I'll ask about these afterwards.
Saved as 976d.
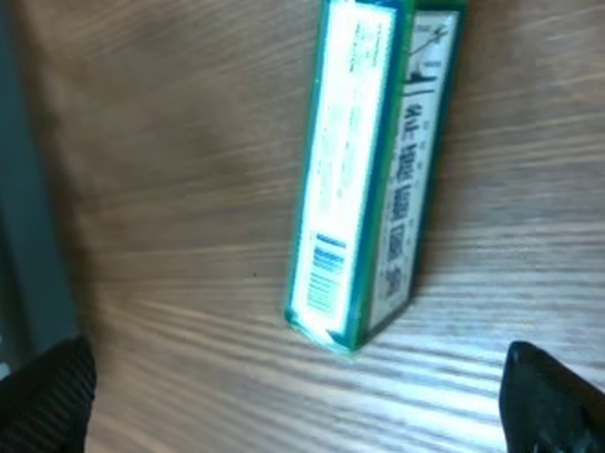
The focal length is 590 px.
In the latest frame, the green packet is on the right.
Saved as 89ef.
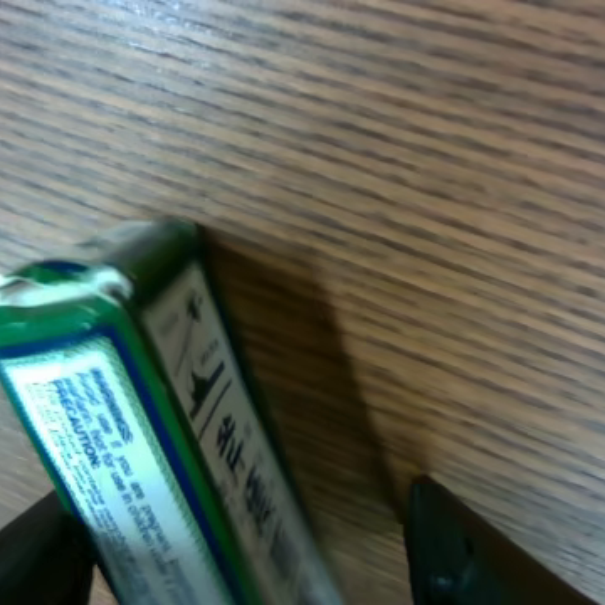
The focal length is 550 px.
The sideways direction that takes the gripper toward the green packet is left.
